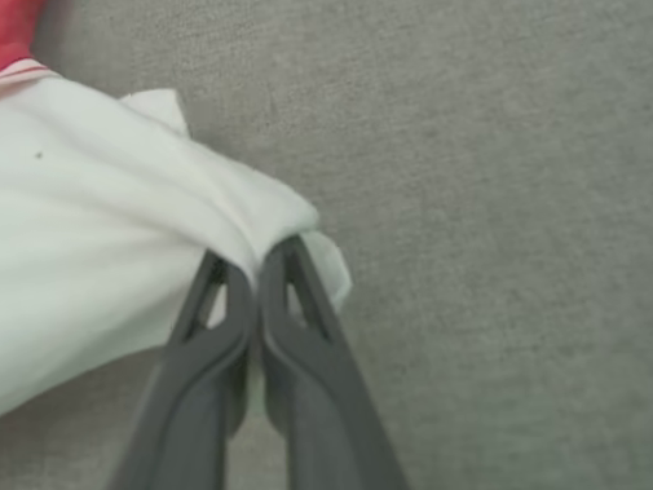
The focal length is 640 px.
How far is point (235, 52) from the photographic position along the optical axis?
0.735 feet

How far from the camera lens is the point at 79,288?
0.399ft

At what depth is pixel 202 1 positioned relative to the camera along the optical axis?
24.6 centimetres

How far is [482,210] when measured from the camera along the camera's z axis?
6.79 inches

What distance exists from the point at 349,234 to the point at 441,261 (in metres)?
0.025

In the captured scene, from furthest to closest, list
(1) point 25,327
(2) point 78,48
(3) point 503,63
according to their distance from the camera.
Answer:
(2) point 78,48 > (3) point 503,63 > (1) point 25,327

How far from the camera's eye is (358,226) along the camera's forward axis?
17.6 centimetres

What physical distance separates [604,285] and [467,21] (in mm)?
99

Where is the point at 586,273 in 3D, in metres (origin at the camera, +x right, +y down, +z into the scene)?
(0.062, 0.006, 0.160)

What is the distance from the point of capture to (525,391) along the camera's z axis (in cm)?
14.9

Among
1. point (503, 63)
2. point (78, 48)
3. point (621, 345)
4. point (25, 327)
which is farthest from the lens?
point (78, 48)

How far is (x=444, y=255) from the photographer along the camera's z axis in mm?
168

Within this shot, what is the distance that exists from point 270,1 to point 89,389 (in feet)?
0.513

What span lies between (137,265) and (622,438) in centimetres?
10.8

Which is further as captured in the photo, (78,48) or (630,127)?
(78,48)

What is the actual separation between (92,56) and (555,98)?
17.1cm

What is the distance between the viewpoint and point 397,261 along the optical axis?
0.554ft

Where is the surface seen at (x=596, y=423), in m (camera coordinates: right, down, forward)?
(0.058, 0.038, 0.144)

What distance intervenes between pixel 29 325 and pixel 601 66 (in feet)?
0.557

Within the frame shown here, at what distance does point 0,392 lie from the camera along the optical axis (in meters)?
0.127

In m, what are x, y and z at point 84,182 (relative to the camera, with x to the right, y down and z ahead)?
(-0.051, -0.013, 0.129)

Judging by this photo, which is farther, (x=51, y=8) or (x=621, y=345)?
(x=51, y=8)
